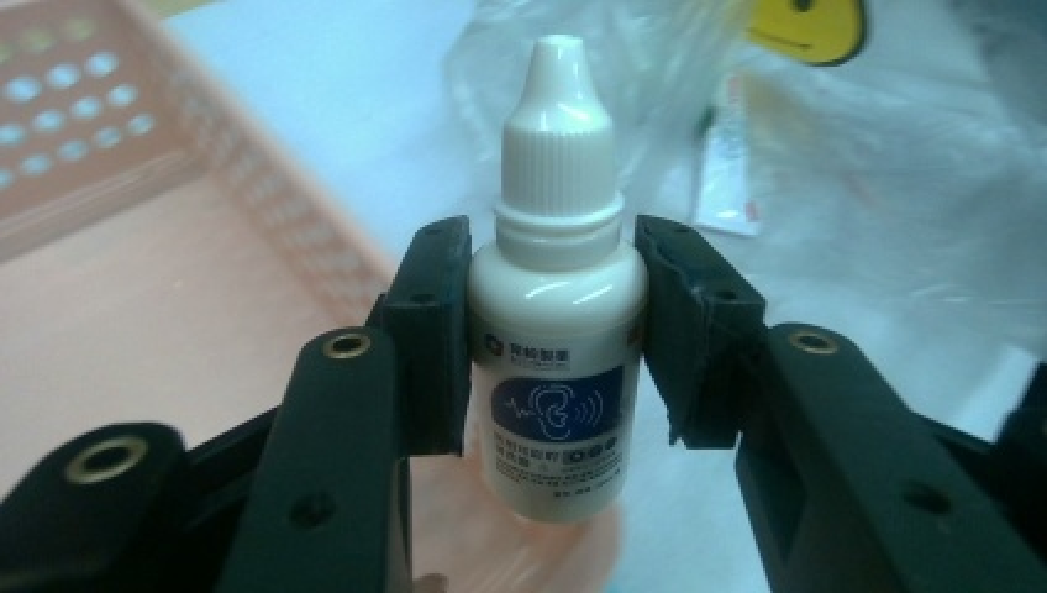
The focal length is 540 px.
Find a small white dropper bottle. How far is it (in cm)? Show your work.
Pixel: (556, 334)
Edge pixels: (559, 35), (559, 520)
Span in the image = 520 - 35 = 485 px
True span ≈ 9.0 cm
Depth = focal length × true span / span in the image = 540 × 9.0 / 485 = 10.0 cm
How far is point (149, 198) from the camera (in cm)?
25.6
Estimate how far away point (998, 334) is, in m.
0.267
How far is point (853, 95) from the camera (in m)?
0.363
